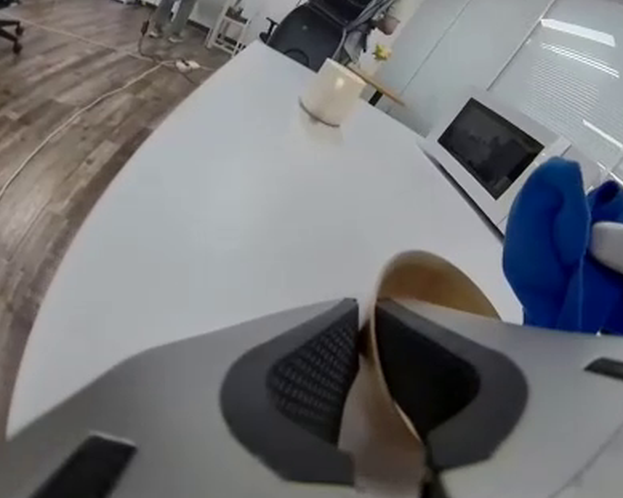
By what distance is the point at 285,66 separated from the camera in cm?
49.2

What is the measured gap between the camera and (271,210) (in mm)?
194

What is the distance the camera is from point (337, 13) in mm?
942

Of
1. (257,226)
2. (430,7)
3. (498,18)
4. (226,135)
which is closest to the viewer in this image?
(257,226)

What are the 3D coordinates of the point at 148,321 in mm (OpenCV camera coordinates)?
(-78, 37, 112)

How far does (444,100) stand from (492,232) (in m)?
1.85

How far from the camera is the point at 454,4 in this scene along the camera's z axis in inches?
57.85

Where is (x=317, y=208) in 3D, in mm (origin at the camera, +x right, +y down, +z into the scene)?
(6, -37, 223)

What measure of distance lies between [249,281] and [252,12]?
355.9 cm

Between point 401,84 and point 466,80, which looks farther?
point 401,84

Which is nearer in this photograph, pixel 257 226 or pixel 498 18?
pixel 257 226

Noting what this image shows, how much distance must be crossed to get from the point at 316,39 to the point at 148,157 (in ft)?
4.84

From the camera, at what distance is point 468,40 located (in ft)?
4.43

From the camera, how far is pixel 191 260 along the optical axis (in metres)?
0.14

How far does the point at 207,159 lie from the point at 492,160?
0.57m

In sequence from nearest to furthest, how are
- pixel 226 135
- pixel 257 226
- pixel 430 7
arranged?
pixel 257 226 < pixel 226 135 < pixel 430 7

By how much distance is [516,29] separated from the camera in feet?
3.02

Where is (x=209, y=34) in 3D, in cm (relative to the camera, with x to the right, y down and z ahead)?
(-127.0, -223.8, 193.8)

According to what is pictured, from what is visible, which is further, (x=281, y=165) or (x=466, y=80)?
(x=466, y=80)

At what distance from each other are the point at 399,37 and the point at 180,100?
9.757 feet

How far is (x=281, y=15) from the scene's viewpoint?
84.52 inches

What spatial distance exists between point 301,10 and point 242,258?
5.272 feet

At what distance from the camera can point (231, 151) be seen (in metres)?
0.21
